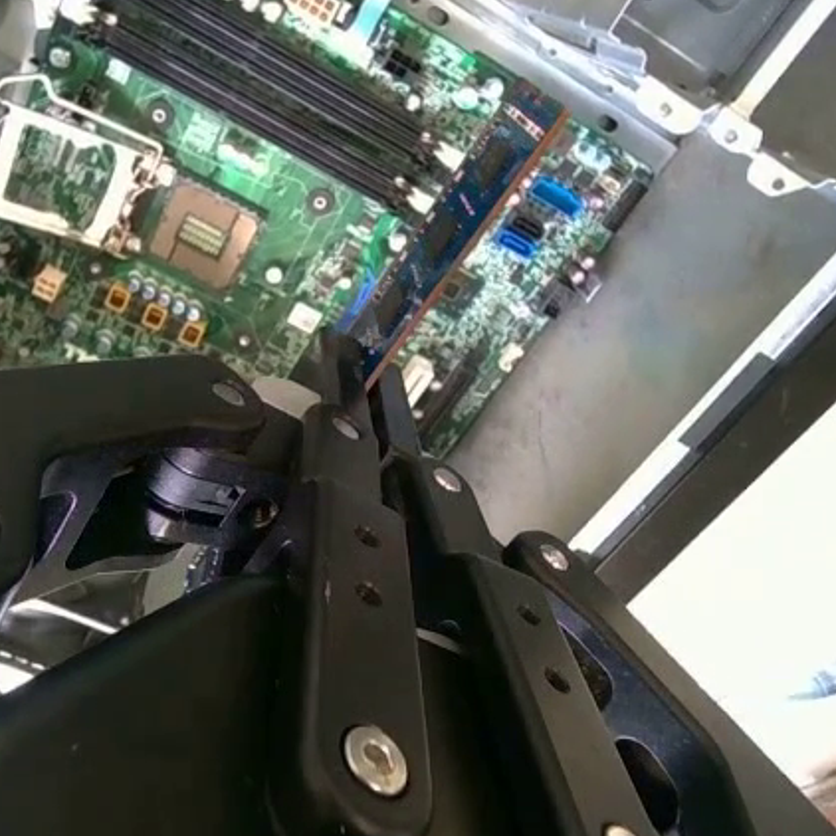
(1) Which border of the frame, right or left, lies furthest from the motherboard at [220, 183]?
Solution: right
(2) To keep the part of the motherboard at [220, 183] in the shot while discarding one half, right or left, which half goes?
Solution: right
